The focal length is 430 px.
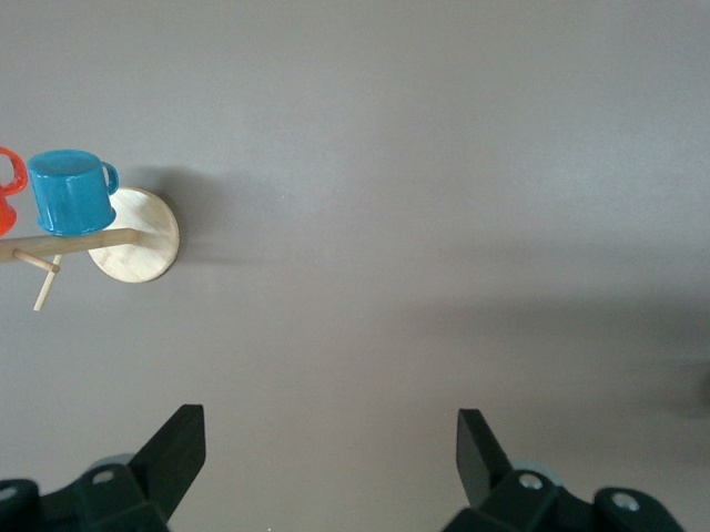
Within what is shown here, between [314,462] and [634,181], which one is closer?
[634,181]

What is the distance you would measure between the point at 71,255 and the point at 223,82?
32.5 centimetres

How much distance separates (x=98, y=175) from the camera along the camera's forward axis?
449 millimetres

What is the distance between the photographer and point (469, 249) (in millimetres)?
574

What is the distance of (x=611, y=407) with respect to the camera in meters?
0.598

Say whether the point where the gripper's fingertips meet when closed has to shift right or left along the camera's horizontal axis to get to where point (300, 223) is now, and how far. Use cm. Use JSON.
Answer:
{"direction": "left", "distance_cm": 6.8}

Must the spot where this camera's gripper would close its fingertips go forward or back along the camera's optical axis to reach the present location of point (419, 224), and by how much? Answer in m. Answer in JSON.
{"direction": "forward", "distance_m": 0.409}

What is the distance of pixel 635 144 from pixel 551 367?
31.1cm

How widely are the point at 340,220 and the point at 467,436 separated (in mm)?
459

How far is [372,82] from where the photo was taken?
54.8 cm

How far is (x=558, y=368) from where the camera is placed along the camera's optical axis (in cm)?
59.3

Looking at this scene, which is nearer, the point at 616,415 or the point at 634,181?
the point at 634,181

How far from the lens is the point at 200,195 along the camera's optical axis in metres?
0.582

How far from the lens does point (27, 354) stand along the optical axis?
633mm

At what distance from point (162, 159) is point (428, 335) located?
0.435 meters

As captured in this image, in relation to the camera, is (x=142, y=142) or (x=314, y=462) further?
(x=314, y=462)

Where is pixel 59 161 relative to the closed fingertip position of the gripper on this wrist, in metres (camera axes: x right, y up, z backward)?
(-0.294, 0.174, -0.270)

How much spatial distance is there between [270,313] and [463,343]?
27.2 cm

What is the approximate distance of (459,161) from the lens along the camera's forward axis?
0.557 metres

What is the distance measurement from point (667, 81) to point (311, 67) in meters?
0.446

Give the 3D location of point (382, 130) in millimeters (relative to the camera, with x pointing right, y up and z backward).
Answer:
(31, 182, -557)

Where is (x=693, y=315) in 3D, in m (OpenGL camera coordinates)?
(0.451, -0.060, -0.572)

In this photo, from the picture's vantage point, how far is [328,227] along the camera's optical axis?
57.9 centimetres

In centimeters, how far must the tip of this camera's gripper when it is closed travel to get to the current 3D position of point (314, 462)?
52.4

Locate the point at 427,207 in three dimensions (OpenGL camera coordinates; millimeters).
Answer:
(91, 83, -569)
